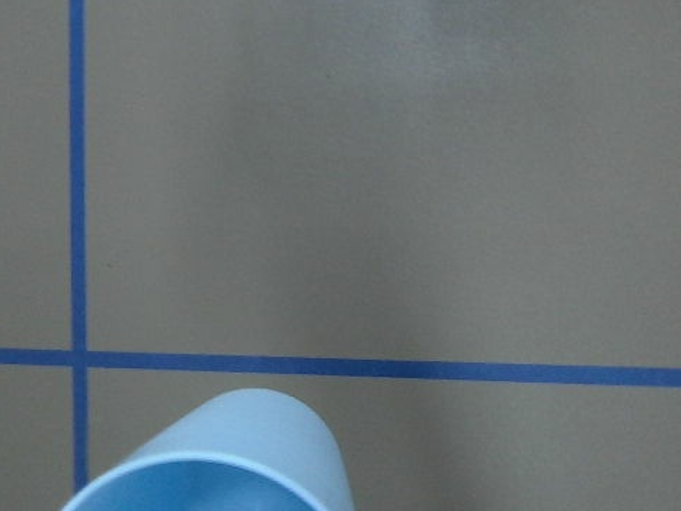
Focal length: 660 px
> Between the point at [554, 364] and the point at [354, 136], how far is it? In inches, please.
They're about 6.6 inches apart.
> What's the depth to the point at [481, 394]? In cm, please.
Estimated at 37.3 centimeters.
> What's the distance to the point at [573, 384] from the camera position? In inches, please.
Estimated at 14.5 inches.
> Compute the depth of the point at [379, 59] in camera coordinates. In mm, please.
Its depth is about 372 millimeters.
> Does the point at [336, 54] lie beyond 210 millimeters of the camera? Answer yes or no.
Yes
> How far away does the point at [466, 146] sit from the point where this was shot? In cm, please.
It's about 36.9 centimeters away.
